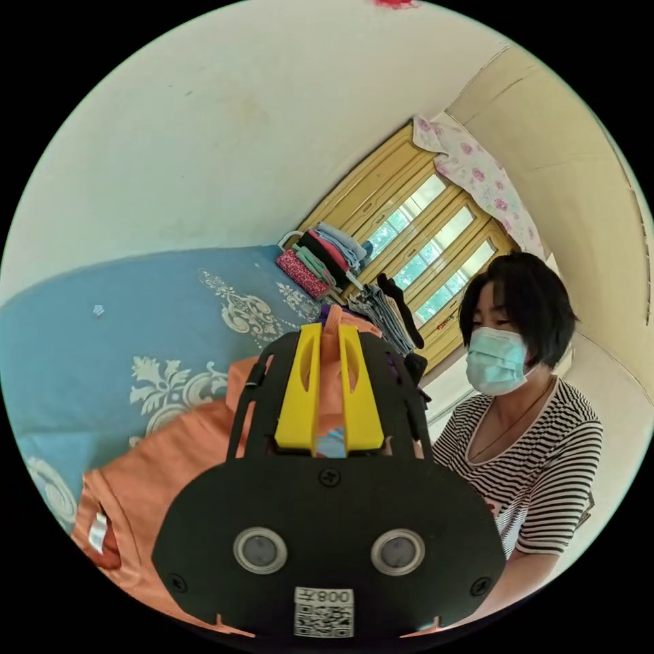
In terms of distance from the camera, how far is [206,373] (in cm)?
32.6

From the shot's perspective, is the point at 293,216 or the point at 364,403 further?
the point at 293,216

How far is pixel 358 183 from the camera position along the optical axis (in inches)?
45.50

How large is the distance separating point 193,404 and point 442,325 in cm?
179.5

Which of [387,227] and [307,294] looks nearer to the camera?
[307,294]

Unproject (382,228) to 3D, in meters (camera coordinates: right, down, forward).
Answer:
(0.414, -0.821, 1.345)

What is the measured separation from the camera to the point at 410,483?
4.3cm

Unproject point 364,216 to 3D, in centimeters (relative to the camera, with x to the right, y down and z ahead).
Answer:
(25.8, -85.5, 125.0)

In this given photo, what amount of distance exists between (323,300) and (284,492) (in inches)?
47.37

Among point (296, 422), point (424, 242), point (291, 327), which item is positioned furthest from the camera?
point (424, 242)

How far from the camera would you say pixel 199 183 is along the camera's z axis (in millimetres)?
360

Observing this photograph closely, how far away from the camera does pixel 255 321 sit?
567 mm

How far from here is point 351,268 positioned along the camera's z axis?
1.44m

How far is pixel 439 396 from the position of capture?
172.7cm

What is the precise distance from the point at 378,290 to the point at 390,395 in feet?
2.43

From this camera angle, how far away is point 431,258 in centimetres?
140.2

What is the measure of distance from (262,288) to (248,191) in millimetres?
400

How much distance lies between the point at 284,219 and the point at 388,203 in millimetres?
778

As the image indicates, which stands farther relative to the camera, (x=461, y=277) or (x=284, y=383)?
(x=461, y=277)

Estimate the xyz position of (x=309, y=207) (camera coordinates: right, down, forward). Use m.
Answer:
(-0.149, -0.921, 1.227)

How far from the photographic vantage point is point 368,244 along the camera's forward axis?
1385 millimetres

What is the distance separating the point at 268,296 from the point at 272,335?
0.739 ft

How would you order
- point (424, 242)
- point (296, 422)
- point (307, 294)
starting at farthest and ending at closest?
point (424, 242)
point (307, 294)
point (296, 422)
